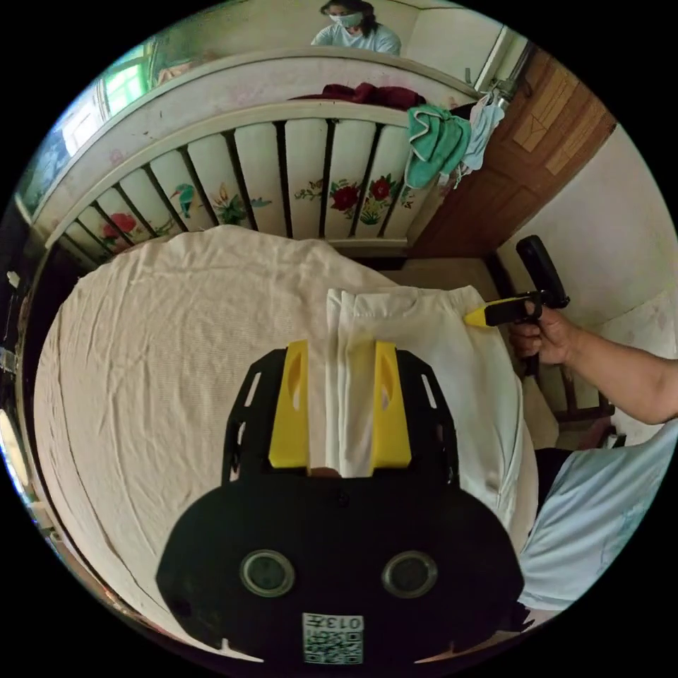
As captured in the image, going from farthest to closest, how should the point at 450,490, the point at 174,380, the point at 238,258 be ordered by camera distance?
the point at 238,258 → the point at 174,380 → the point at 450,490

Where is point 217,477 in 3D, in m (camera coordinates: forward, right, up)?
(0.138, -0.115, -0.122)

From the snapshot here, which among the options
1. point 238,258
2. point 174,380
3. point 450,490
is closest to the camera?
point 450,490

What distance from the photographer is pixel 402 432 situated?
0.070 metres

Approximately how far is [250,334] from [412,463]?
0.554 feet

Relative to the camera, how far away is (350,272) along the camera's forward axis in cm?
20.7

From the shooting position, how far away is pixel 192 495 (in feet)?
0.411

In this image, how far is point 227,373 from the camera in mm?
164

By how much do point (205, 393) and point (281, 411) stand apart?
5.13 inches

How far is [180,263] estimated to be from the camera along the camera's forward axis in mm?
186

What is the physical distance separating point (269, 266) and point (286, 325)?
7.3 cm

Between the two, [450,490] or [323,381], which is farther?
[323,381]

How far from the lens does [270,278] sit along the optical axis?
0.637 ft

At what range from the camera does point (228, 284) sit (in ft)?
0.611

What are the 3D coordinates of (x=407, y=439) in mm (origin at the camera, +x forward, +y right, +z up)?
(68, 25, -36)

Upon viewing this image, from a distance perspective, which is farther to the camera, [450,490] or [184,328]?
[184,328]

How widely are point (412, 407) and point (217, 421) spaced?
0.164m

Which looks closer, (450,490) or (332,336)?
(450,490)

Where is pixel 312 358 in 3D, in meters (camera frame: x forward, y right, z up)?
(0.183, -0.028, -0.012)

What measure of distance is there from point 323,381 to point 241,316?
10.2 centimetres

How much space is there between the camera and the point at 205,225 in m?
0.528

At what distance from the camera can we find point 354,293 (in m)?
0.202

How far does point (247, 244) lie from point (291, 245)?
54mm
